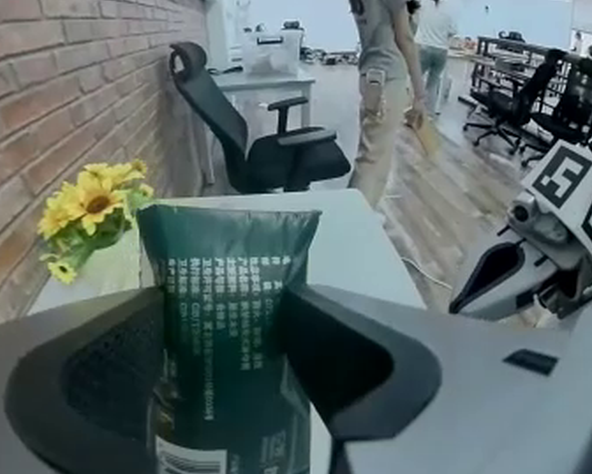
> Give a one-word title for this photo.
Workspace
> please estimate depth for point 59,14
In cm, please. Number only.
25.6
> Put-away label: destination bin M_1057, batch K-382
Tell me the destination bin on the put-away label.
Bin M_1057
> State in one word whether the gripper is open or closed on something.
Closed
> In this image, is the pack at 226,353 over 4.9 cm away from the camera? True or false?
true
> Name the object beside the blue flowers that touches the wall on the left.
The flowers are yellow, not blue; the wall is brick.
